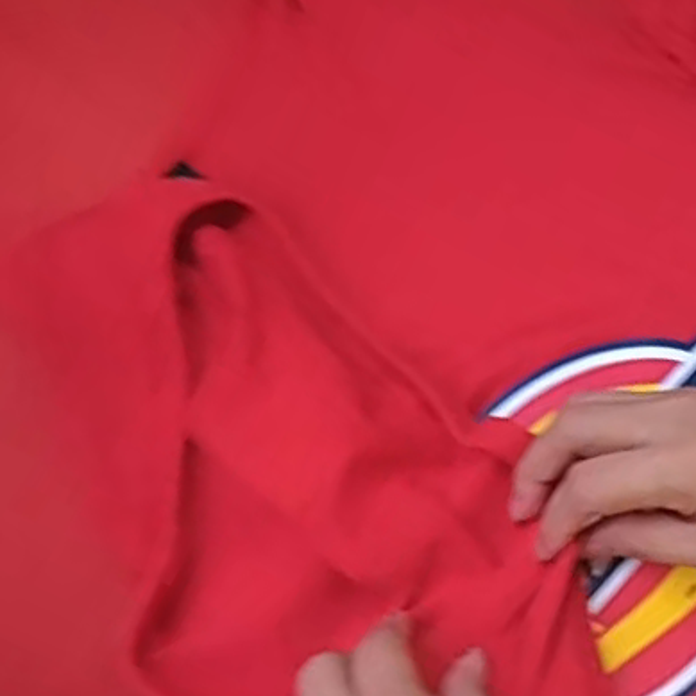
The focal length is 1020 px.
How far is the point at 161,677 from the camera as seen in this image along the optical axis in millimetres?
388

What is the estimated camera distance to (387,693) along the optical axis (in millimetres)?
306

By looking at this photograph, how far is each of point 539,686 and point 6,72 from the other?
383 mm

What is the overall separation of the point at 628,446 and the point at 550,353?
0.258ft

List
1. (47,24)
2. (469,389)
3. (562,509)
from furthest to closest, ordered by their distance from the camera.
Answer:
(47,24) > (469,389) > (562,509)

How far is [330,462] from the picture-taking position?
39.8 cm

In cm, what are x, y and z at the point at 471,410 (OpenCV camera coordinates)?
(5.1, 2.6, 41.5)

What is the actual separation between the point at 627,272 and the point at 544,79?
3.81 inches

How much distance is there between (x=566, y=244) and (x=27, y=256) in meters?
0.236

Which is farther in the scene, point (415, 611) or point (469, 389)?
point (469, 389)

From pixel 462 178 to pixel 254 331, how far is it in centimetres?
11.4

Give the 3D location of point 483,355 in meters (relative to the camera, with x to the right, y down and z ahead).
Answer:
(0.057, 0.003, 0.425)

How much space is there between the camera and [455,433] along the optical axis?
1.341ft

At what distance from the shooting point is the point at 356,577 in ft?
1.247

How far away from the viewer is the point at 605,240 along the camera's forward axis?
434mm

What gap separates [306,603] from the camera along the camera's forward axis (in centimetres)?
37.8

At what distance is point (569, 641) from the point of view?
36.9 centimetres

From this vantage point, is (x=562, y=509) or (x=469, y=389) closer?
(x=562, y=509)

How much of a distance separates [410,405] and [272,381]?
0.056m

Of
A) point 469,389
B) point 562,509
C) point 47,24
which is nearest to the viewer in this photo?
point 562,509

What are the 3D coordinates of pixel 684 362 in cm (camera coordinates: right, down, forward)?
(14.1, 0.6, 41.3)

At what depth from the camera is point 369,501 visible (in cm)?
39.3
